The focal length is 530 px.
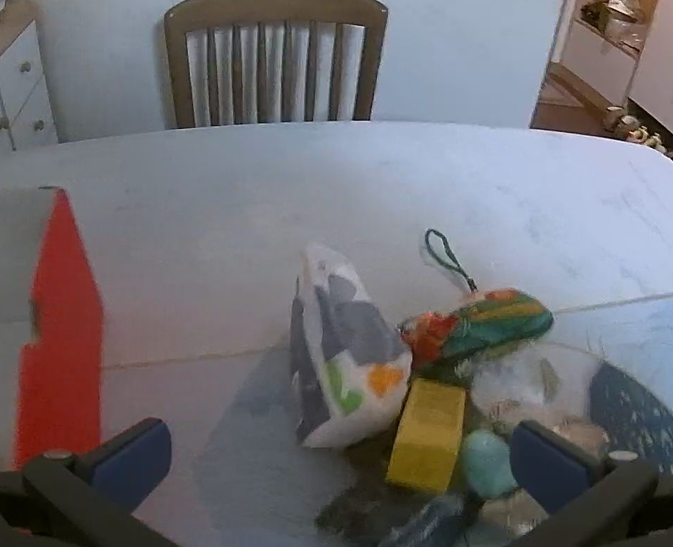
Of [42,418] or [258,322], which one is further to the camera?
[258,322]

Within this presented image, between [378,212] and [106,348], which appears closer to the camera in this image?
[106,348]

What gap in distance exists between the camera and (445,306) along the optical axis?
38.9cm

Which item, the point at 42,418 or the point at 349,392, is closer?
the point at 42,418

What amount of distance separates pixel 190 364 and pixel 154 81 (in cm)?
99.4

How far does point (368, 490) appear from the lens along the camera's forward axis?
257 millimetres

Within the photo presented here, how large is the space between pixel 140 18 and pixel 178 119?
0.853 ft

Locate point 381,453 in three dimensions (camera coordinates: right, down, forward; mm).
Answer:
(25, 99, 278)

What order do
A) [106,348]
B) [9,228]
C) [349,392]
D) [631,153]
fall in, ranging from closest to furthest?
[349,392]
[9,228]
[106,348]
[631,153]

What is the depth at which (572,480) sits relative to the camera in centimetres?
9.7

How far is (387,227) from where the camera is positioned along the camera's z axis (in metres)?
0.451

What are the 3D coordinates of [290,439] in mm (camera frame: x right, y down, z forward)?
(-28, 98, 301)

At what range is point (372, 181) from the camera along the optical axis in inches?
19.64

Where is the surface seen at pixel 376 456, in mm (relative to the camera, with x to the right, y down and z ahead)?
(22, 101, 277)

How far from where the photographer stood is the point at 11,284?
31.8 cm

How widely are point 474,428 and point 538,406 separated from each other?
48 millimetres

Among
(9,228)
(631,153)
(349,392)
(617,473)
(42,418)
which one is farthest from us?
(631,153)

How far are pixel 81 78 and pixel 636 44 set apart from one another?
2587mm

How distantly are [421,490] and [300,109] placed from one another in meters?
1.054

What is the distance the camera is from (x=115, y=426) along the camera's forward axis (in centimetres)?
29.4

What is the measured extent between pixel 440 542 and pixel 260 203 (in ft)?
1.044

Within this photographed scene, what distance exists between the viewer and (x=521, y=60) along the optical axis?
1.296 m

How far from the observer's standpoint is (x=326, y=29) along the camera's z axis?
1048 mm
